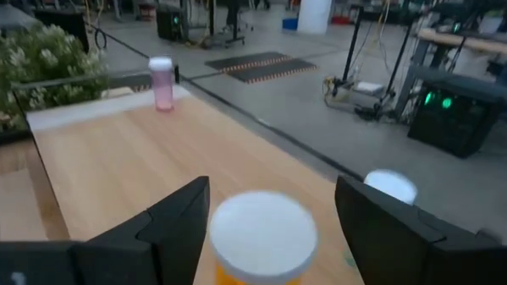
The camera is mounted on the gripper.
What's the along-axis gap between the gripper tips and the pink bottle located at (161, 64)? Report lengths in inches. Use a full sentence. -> In the pointing direction, the distance still to close between the jaws and the pink bottle located at (161, 64) is 9.6 in.
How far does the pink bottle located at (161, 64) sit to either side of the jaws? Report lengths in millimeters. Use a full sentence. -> To line the gripper up with the pink bottle located at (161, 64), it needs to move 114 mm to the left.
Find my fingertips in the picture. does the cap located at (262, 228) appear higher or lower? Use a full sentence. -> The cap located at (262, 228) is lower in the picture.
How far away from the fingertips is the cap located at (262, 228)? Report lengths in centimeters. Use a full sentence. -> The gap from the gripper tips to the cap located at (262, 228) is around 1.7 cm.
